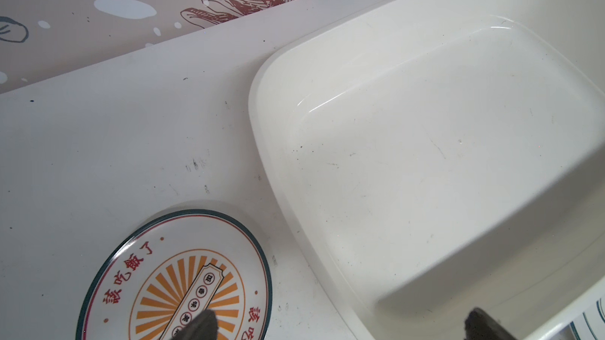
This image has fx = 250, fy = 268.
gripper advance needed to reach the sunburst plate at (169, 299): 12cm.
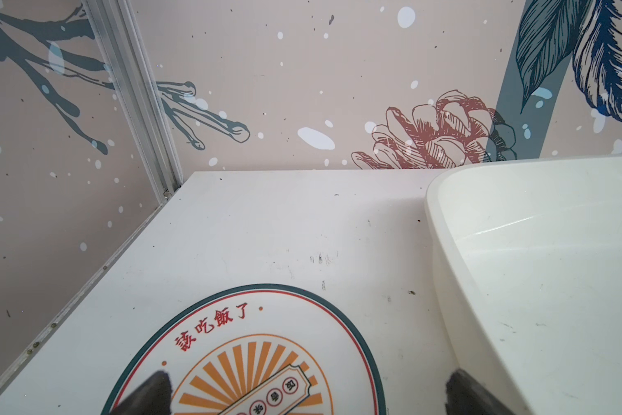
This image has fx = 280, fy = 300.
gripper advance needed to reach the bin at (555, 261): 17cm.
